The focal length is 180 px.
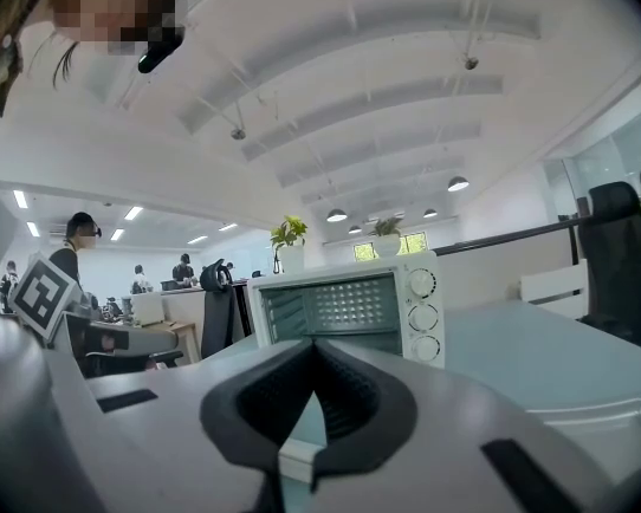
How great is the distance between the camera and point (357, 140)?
3.338 meters

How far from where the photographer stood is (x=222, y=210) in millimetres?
3103

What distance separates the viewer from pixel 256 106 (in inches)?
87.33

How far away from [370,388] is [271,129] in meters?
3.722

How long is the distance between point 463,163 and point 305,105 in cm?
408.7

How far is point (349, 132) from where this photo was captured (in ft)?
10.349

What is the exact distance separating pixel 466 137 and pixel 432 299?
16.559 ft

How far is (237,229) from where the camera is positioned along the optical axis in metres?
4.753

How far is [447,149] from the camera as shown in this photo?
3.354 meters

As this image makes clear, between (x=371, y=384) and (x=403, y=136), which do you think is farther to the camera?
(x=403, y=136)

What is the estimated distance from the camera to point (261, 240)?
15.628 ft

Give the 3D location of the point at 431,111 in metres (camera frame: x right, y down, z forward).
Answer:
(2.134, -2.783, 2.546)

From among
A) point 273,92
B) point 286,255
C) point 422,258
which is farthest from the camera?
point 273,92

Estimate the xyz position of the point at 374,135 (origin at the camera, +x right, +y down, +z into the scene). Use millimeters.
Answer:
(1126, -2527, 3227)

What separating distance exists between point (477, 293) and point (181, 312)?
189.8 centimetres

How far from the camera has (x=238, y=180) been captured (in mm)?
3446

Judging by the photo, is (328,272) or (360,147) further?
(360,147)
